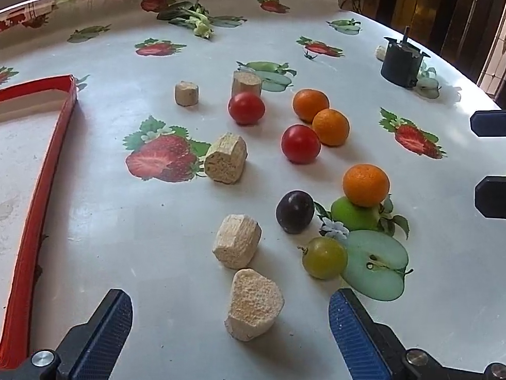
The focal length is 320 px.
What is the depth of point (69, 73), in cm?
36.8
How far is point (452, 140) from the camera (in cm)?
31.7
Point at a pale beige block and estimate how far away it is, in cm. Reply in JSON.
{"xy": [226, 155], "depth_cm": 22.3}
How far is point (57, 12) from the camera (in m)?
0.484
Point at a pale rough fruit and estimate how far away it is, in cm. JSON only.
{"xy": [255, 304], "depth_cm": 14.6}
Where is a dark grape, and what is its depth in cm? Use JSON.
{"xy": [295, 208], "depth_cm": 19.9}
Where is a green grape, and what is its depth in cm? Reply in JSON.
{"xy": [324, 255], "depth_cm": 17.6}
